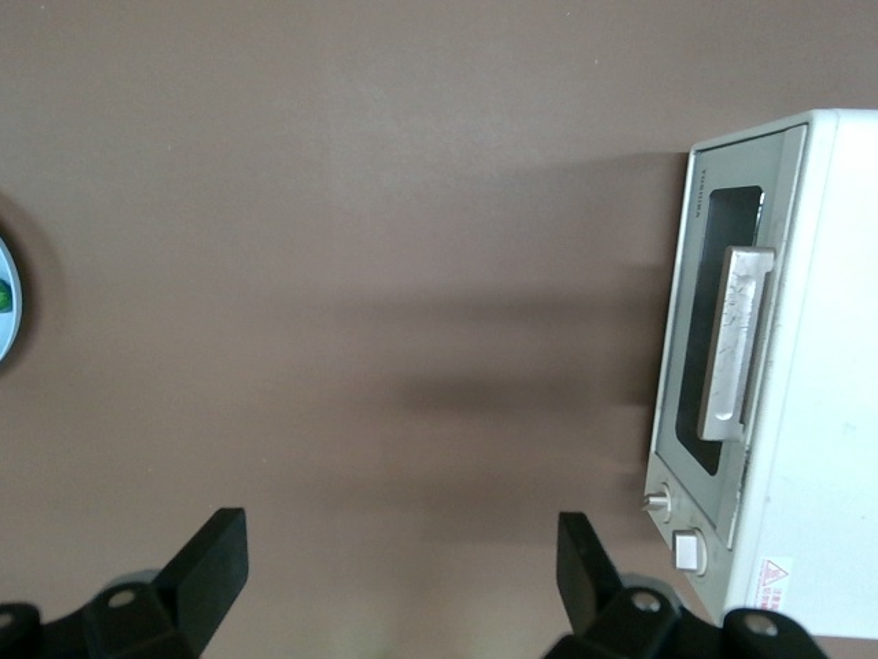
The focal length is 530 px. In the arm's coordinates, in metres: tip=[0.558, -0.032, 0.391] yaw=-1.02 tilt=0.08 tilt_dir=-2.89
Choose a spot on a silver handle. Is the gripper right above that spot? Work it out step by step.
Silver handle: pixel (748, 264)
Spot straight below the gripper: (446, 302)
Offset right in the picture ≈ 0.201 m
Offset up in the picture ≈ 0.054 m
Picture right, in the arm's axes = (cos(yaw), sin(yaw)) = (cos(-1.02), sin(-1.02)) = (0.523, -0.852)
Picture up, in the arm's axes = (-sin(yaw), cos(yaw)) = (0.852, 0.523)
Move = offset right * picture right + offset up * picture up = 0.201 * (0.523, -0.852) + 0.054 * (0.852, 0.523) = (0.151, -0.143) m
Target = tip + move = (0.558, -0.032) + (0.151, -0.143) = (0.709, -0.175) m
Length of the move = sqrt(0.151^2 + (-0.143)^2) = 0.208 m
Lined up (within 0.02 m)? 0.208 >= 0.02, so no
